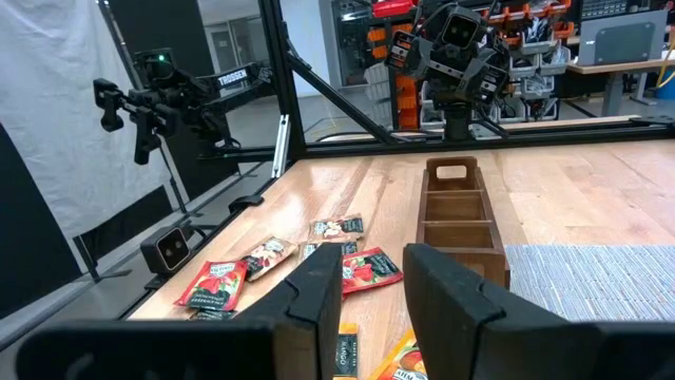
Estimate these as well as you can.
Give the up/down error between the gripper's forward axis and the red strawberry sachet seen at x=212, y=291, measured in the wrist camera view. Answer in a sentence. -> The gripper's vertical error to the red strawberry sachet seen at x=212, y=291, expressed in its own frame, is 17.9 centimeters down.
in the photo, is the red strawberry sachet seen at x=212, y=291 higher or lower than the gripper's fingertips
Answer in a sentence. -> In the photo, the red strawberry sachet seen at x=212, y=291 appears lower than the gripper's fingertips.
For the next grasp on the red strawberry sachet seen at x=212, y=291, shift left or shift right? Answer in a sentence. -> With the gripper as reference, the red strawberry sachet seen at x=212, y=291 sits to the left.
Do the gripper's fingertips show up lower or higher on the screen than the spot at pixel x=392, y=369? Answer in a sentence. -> In the image, the gripper's fingertips appear higher than the spot at pixel x=392, y=369.
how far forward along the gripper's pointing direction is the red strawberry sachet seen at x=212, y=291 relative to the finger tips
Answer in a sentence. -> Ignoring sideways offset, the red strawberry sachet seen at x=212, y=291 is ahead of the fingertips along the approach axis by 21.6 centimeters.
